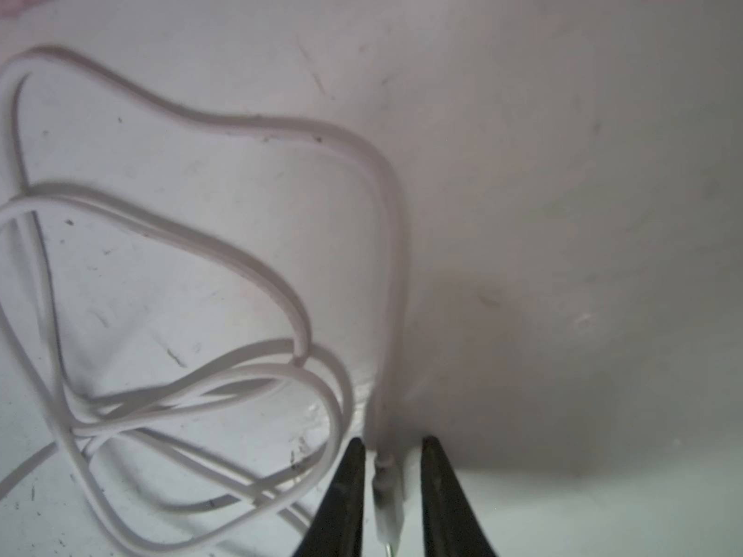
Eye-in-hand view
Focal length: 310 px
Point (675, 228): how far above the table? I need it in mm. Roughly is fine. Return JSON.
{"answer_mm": 0}
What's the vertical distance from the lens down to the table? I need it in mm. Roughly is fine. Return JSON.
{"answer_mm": 81}
